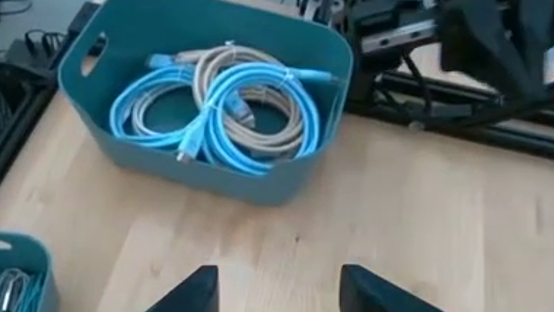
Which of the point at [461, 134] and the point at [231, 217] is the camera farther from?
The point at [461, 134] is the more distant one.
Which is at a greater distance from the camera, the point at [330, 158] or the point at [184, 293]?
I think the point at [330, 158].
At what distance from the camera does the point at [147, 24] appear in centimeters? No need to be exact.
Around 56 cm.
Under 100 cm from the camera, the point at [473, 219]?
Yes
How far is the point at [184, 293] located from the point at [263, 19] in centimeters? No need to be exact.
~50 cm
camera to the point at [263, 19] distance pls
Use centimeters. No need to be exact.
Maybe 55 cm.
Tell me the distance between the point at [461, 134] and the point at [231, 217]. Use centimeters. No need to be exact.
Looks like 31 cm.
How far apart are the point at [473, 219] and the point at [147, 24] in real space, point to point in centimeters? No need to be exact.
About 44 cm, straight-line.
